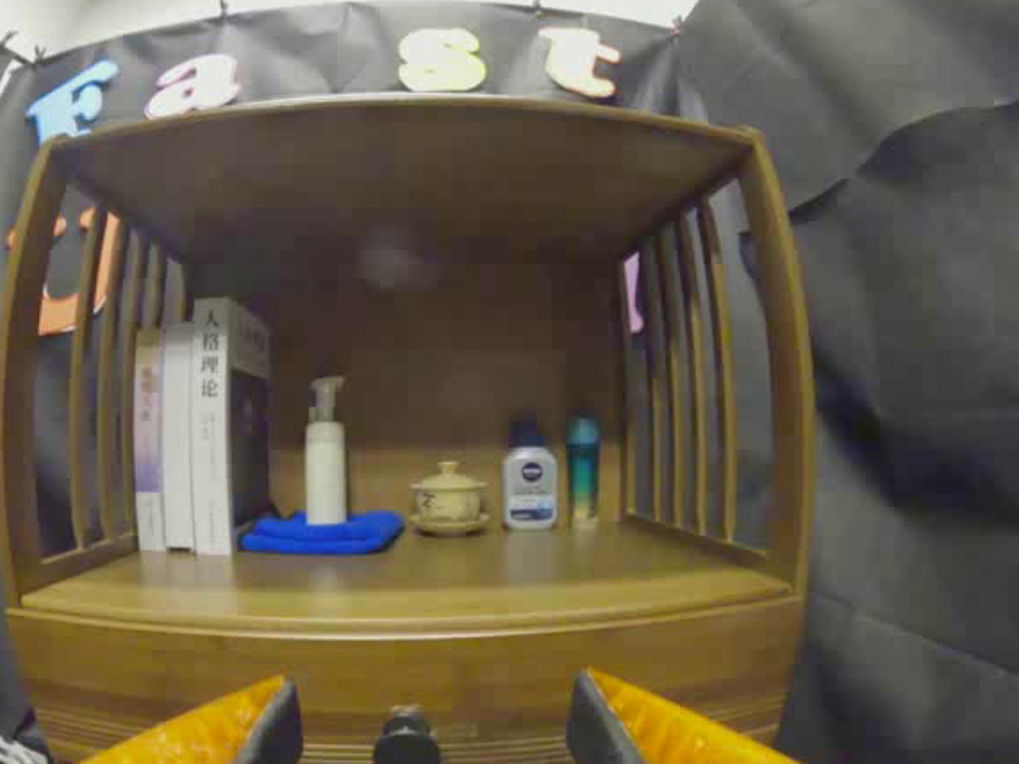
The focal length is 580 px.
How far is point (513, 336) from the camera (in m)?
0.679
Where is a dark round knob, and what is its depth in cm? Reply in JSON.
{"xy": [402, 747], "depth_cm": 27.9}
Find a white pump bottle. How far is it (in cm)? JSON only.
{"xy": [323, 434], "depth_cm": 61.9}
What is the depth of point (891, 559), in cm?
66.1
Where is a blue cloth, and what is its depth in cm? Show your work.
Position in the image: (275, 536)
Opposite edges: (243, 535), (398, 532)
Size in the image = sqrt((398 - 243)**2 + (535 - 532)**2) = 155 px
Physical size ~ 14.9 cm
Depth = focal length * physical size / size in the image = 580 * 14.9 / 155 = 55.8 cm
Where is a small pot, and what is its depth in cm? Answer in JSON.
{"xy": [450, 497], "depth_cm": 60.1}
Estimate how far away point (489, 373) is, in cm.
67.7
